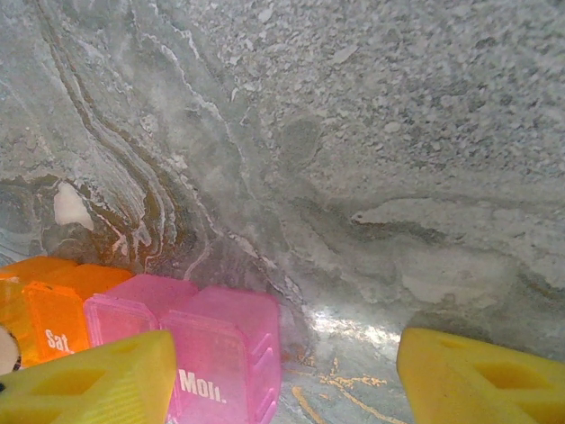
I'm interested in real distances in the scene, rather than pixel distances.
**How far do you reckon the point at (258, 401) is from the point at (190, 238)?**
52 mm

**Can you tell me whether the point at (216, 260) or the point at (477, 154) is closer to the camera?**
the point at (477, 154)

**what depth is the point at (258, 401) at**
96 mm

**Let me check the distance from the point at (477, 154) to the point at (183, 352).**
87 mm

